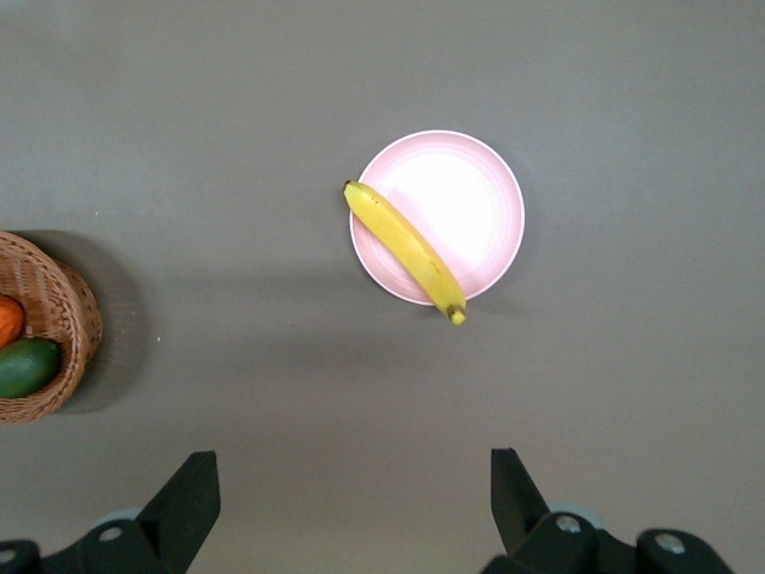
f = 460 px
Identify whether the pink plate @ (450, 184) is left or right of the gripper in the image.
right
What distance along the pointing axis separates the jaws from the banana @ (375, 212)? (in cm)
35.5 cm
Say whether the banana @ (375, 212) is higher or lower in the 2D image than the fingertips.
higher
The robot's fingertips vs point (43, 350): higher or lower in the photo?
lower
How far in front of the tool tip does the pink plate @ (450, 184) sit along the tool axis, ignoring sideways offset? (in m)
0.385 m
